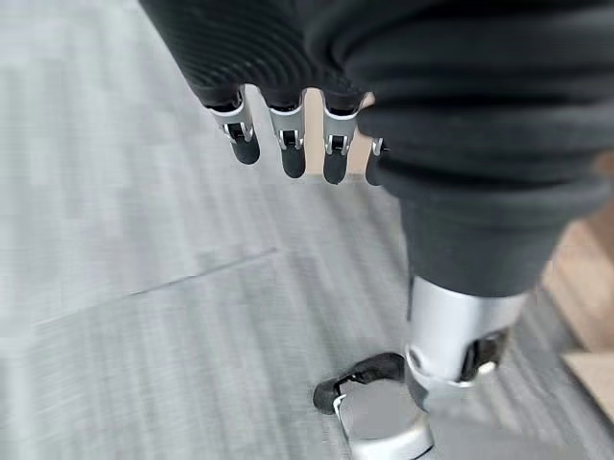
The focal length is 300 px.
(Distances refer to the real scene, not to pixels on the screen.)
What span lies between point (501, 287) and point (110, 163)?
2.832 ft

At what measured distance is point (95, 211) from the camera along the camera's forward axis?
0.67 m

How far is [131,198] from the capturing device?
2.254ft

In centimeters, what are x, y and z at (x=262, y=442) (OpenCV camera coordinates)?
(-9.0, 34.7, 53.2)

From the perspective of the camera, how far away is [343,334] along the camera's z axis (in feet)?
1.99

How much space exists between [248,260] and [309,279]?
13.8 centimetres

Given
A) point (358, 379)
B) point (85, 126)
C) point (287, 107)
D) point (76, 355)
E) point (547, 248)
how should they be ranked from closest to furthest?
point (547, 248) < point (287, 107) < point (358, 379) < point (76, 355) < point (85, 126)

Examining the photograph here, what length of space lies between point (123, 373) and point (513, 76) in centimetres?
68.8

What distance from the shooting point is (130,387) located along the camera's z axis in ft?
1.80

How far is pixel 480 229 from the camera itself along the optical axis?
56mm

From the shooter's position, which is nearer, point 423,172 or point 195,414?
point 423,172

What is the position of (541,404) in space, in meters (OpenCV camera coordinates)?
(0.445, 0.310, 0.582)

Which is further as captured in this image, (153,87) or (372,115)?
(153,87)

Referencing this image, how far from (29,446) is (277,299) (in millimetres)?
489

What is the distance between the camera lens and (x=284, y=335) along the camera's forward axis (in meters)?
0.60

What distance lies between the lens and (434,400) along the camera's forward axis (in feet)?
0.36

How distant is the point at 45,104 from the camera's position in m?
0.77

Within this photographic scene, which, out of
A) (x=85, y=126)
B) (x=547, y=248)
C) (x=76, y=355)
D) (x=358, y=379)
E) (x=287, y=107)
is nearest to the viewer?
(x=547, y=248)

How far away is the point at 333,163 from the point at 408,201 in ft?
0.39

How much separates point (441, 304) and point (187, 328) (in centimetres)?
60.7

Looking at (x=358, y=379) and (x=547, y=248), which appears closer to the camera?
(x=547, y=248)

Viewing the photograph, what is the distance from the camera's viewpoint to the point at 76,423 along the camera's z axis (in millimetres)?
522

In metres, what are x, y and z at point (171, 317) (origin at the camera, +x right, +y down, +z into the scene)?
(-0.281, 0.142, 0.597)
